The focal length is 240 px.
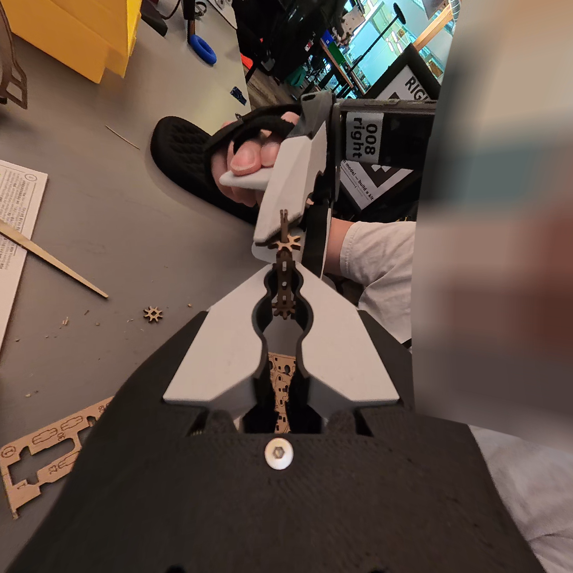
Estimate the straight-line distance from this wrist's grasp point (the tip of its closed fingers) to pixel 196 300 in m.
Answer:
0.129

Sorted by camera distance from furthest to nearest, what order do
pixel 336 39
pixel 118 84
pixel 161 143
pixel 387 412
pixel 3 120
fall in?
pixel 336 39, pixel 118 84, pixel 161 143, pixel 3 120, pixel 387 412

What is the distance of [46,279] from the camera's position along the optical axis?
16.7 cm

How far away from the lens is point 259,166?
14.2 centimetres

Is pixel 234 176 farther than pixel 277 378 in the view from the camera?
No

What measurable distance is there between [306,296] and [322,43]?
454.0cm

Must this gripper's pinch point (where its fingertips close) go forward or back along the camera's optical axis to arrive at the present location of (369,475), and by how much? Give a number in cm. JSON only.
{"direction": "back", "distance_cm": 10.6}

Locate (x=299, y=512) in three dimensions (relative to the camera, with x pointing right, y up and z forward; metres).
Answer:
(0.002, -0.040, 0.042)

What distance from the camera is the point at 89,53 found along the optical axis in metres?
0.252

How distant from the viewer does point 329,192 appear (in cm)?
19.3

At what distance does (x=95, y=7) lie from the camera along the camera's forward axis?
222 millimetres

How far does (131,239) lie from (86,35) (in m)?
0.214

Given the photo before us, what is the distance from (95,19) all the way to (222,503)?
0.388 meters

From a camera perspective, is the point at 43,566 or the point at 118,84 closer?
the point at 43,566

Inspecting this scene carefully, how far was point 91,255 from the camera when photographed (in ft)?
0.635

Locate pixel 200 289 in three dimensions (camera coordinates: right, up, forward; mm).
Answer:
(-90, -3, 250)

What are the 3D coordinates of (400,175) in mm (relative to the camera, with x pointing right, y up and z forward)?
(301, 294, 635)

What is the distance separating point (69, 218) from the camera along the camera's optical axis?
0.194 m

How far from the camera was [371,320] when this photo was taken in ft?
0.297

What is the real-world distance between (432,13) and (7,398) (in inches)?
292.63

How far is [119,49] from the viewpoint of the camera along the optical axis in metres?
0.250

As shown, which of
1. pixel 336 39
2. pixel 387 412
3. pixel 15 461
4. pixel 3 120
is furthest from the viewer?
pixel 336 39

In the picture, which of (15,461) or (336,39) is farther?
(336,39)

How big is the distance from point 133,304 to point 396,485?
0.214m

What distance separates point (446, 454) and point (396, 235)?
0.390 meters

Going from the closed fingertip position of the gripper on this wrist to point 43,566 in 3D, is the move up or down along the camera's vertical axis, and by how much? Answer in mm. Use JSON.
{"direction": "down", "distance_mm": 58}

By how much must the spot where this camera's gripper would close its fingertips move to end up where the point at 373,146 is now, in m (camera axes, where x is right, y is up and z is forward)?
(0.073, 0.102, 0.047)
